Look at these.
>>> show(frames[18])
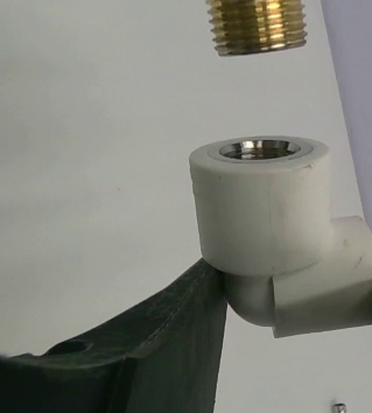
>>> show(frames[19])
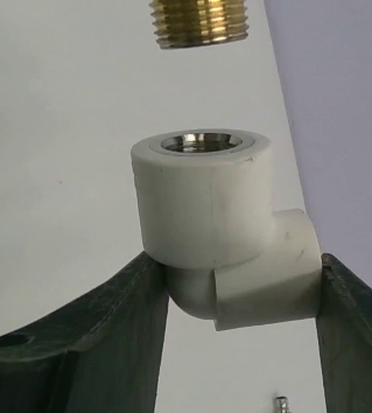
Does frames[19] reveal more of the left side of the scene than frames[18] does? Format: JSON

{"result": "no"}

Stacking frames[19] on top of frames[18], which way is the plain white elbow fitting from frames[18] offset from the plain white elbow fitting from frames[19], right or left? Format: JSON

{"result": "right"}

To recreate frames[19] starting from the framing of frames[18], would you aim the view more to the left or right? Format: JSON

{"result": "right"}

